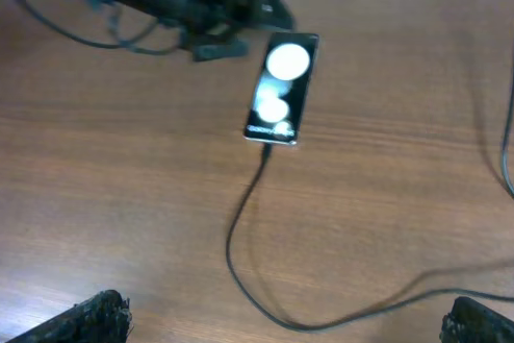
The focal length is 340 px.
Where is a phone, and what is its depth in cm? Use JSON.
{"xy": [282, 87], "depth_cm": 44.6}
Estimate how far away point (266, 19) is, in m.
0.355
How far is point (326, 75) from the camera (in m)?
0.447
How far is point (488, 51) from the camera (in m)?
0.416
